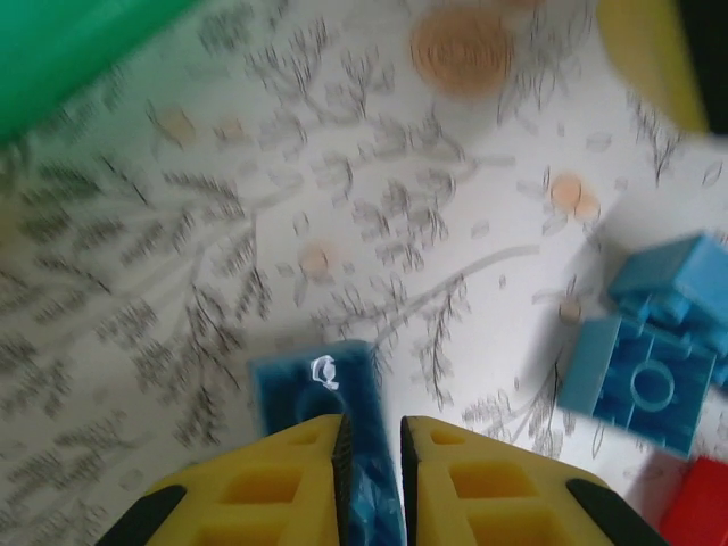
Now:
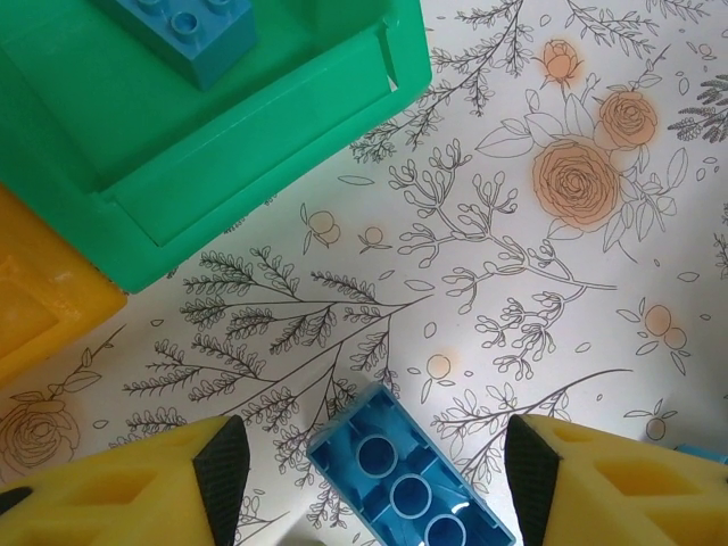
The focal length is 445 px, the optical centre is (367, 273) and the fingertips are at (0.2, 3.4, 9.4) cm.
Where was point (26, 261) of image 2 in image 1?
out of view
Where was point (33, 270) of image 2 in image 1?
out of view
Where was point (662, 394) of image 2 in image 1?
[575, 269]
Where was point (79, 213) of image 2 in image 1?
out of view
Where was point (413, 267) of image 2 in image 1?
[278, 160]
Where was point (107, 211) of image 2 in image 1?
out of view
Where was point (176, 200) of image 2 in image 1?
out of view
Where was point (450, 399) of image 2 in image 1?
[330, 298]
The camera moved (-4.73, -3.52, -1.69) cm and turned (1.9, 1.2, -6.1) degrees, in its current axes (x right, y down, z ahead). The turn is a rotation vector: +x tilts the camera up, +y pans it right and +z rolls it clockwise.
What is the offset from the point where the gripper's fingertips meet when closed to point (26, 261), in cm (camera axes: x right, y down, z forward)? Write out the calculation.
Same point in image 1: out of view, so can't triangulate
Depth by eye ≈ 11.1 cm
Right of the camera = (x - centre x) · depth / focal length = (26 - 367) · 11.1 / 445 = -8.5 cm
Down from the camera = (y - centre y) · depth / focal length = (261 - 273) · 11.1 / 445 = -0.3 cm
From the fingertips = (right, down, depth) - fingertips = (-8.5, -0.3, 11.1) - (0.2, 3.4, 9.4) = (-8.7, -3.7, 1.7) cm
Between the fingers? no
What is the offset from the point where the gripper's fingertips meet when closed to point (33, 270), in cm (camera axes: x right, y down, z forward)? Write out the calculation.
Same point in image 1: out of view, so can't triangulate
Depth by eye ≈ 11.2 cm
Right of the camera = (x - centre x) · depth / focal length = (33 - 367) · 11.2 / 445 = -8.4 cm
Down from the camera = (y - centre y) · depth / focal length = (270 - 273) · 11.2 / 445 = -0.1 cm
From the fingertips = (right, down, depth) - fingertips = (-8.4, -0.1, 11.2) - (0.2, 3.4, 9.4) = (-8.6, -3.5, 1.8) cm
Between the fingers? no
